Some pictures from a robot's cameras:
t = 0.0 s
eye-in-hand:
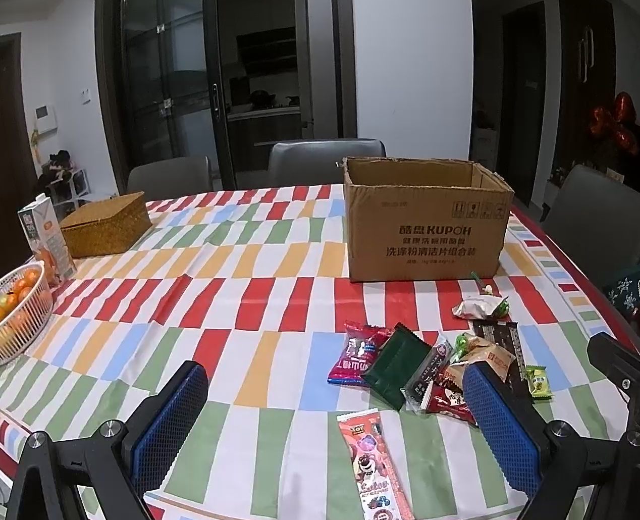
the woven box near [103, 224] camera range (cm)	57.6
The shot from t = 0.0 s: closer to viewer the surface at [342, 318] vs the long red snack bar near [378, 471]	long red snack bar near [378, 471]
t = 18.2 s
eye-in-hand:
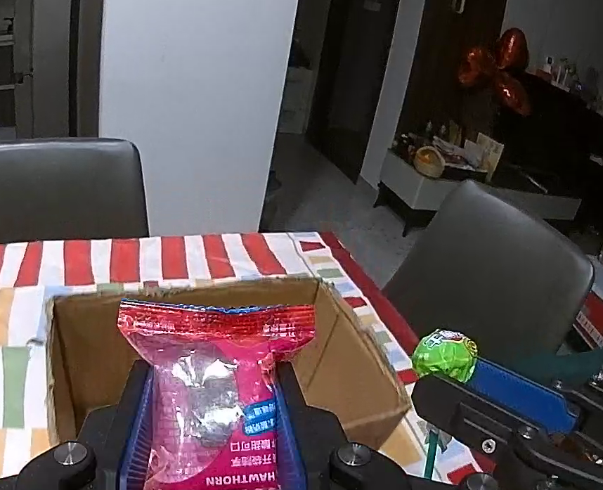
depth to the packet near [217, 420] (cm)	9.9
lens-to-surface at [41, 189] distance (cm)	63.2
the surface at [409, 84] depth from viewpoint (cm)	242.1
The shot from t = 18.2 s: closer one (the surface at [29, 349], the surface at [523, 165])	surface at [29, 349]
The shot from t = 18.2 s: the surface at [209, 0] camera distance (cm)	113.2
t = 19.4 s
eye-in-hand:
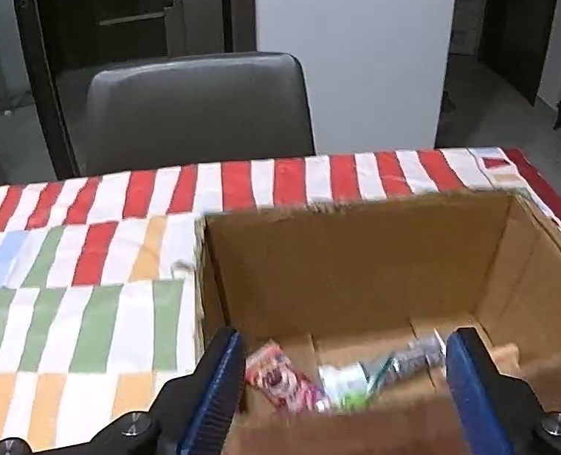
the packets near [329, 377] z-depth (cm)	33.6
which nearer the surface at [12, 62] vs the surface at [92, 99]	surface at [92, 99]
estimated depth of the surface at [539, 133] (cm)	221.0
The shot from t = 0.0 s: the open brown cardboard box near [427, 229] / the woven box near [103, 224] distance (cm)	66.0
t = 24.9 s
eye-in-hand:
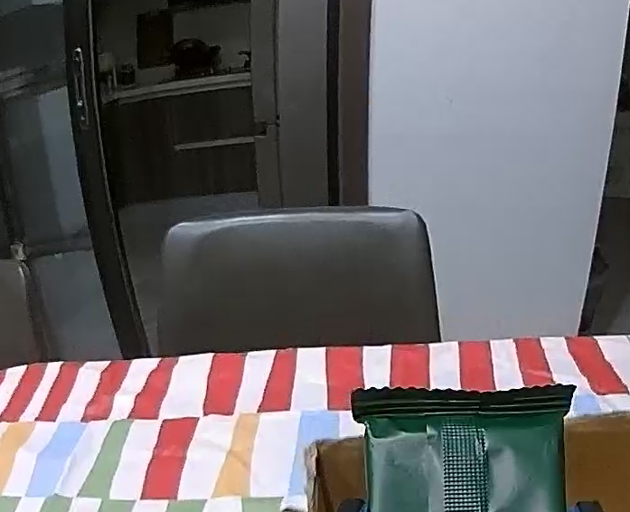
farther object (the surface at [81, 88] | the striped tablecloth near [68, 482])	surface at [81, 88]
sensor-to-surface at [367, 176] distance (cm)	133.3
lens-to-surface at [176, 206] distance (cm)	342.3
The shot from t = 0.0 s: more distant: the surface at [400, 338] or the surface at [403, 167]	surface at [403, 167]
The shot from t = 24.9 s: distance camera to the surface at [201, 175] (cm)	340.4
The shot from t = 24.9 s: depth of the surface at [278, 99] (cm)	151.4
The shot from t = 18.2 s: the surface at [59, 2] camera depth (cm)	105.1
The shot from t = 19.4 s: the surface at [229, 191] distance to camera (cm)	58.1
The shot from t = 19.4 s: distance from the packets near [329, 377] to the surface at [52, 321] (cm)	28.8
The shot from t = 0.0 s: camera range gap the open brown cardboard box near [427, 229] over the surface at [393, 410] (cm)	12.7
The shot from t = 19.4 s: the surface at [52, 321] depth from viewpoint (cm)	42.1
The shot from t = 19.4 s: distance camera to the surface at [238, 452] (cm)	20.2
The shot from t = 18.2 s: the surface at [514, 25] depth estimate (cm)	240.9
